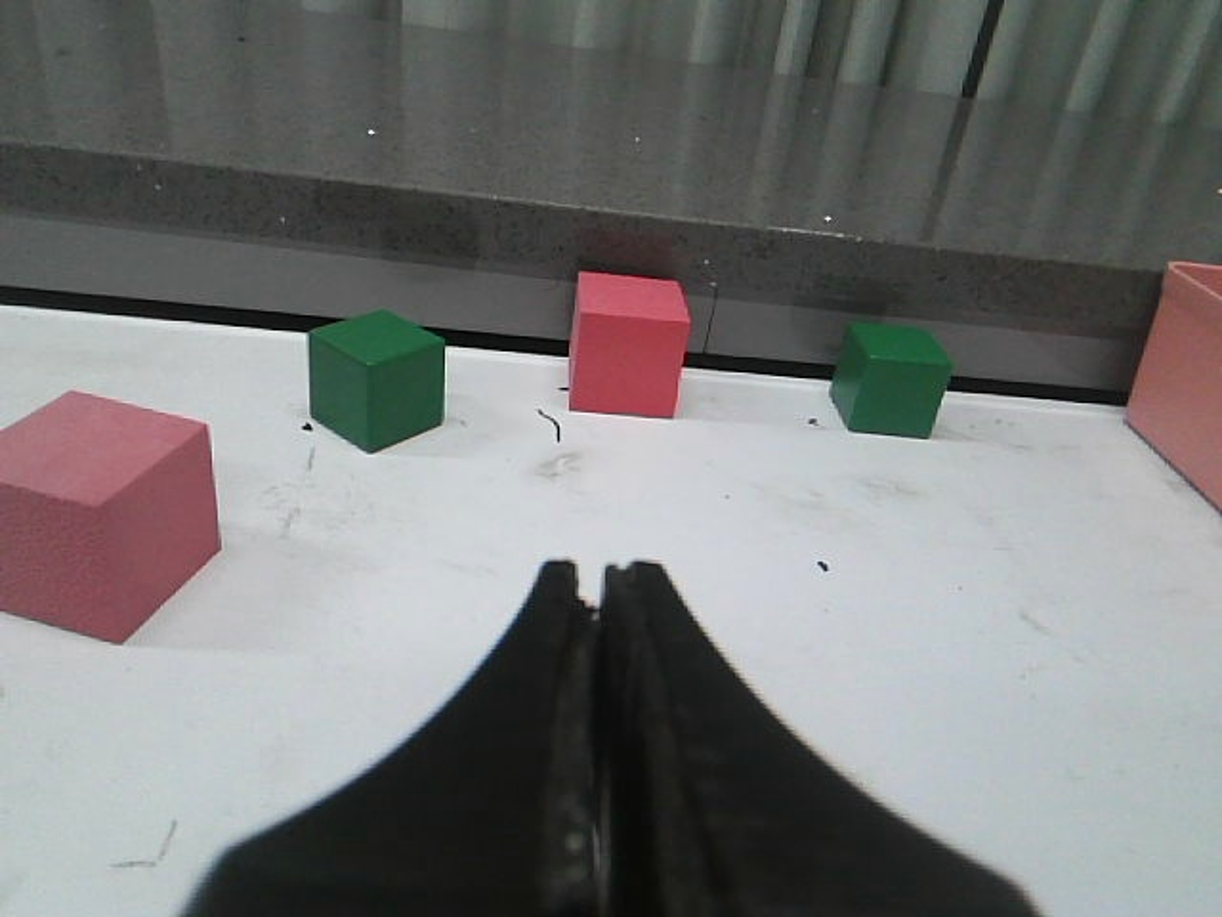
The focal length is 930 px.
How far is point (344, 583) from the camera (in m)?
0.37
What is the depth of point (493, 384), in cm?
53.5
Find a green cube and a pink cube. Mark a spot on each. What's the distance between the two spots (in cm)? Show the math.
Green cube: pixel (377, 379), depth ≈ 44.1 cm
Pink cube: pixel (102, 509), depth ≈ 30.4 cm
Offset across the image ≈ 7.2 cm
Depth offset = 44.1 - 30.4 = 13.7 cm
Distance = sqrt(offset across the image^2 + depth offset^2) = sqrt(7.2^2 + 13.7^2) = 15.5 cm
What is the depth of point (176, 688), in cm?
31.7
